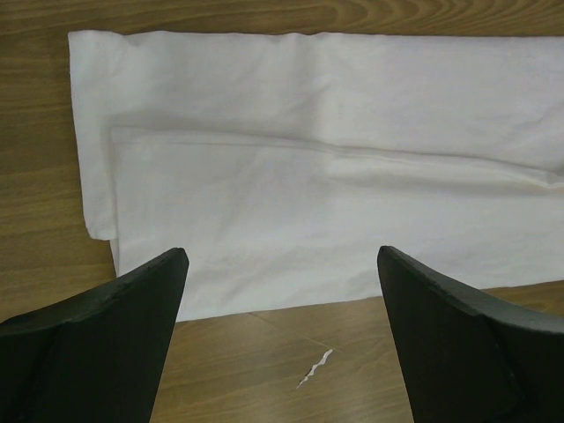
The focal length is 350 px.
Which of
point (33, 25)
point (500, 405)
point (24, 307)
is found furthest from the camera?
point (24, 307)

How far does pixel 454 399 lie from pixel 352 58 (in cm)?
23.9

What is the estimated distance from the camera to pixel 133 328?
9.6 centimetres

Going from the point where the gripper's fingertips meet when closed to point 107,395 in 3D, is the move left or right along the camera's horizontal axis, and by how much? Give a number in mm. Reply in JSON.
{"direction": "left", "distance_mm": 41}

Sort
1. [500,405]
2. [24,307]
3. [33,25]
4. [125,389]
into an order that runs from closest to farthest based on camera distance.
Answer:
1. [500,405]
2. [125,389]
3. [33,25]
4. [24,307]

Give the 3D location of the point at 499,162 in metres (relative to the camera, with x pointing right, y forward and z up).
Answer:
(0.181, 0.285, 0.037)

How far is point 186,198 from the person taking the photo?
0.833 ft

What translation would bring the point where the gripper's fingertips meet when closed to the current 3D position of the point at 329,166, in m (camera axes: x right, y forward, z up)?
(0.037, 0.115, 0.050)

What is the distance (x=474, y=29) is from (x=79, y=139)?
0.312m

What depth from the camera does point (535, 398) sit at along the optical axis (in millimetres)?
59

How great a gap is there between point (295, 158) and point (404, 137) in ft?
0.292

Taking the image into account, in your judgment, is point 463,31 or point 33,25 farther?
point 463,31

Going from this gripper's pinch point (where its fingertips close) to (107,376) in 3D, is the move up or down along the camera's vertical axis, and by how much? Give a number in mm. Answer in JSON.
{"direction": "down", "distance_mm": 24}

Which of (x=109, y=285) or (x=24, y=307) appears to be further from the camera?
(x=24, y=307)

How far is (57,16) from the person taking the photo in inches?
8.85

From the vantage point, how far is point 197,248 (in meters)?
0.259

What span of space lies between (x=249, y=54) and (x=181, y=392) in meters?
0.278

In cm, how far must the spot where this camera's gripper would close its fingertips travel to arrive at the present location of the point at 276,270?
12.8

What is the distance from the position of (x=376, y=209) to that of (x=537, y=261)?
0.173 m

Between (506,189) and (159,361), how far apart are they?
0.300m

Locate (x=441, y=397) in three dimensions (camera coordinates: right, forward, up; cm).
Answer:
(4.2, 8.9, -5.1)

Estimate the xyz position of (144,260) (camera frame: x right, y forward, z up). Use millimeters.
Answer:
(-104, 253, -39)

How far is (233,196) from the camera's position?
0.853 ft

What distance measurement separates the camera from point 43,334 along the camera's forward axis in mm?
61

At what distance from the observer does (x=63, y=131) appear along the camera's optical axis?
23.7 cm

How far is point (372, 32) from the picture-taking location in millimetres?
261

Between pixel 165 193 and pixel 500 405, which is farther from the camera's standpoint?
pixel 165 193
